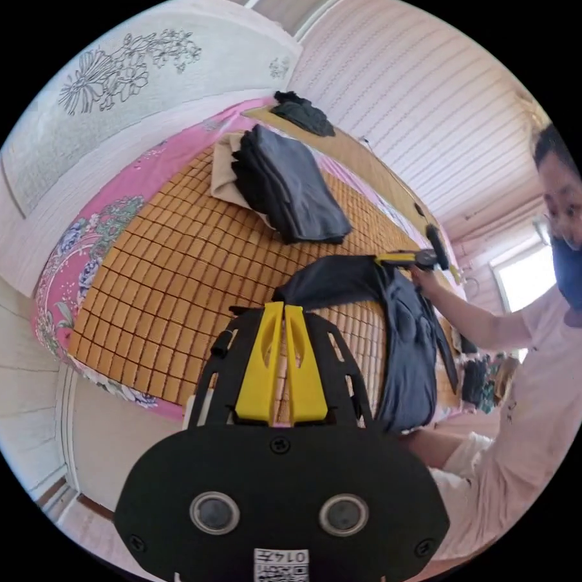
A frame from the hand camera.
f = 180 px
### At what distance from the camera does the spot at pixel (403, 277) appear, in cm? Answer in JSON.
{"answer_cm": 73.2}

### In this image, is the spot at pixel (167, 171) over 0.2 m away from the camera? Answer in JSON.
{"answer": true}

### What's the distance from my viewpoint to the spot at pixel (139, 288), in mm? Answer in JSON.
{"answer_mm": 269}

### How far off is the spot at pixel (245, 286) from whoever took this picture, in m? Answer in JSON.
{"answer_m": 0.374}

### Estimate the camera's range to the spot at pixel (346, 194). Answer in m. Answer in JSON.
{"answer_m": 0.754}

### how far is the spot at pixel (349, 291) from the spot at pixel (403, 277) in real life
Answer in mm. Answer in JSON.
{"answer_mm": 420}

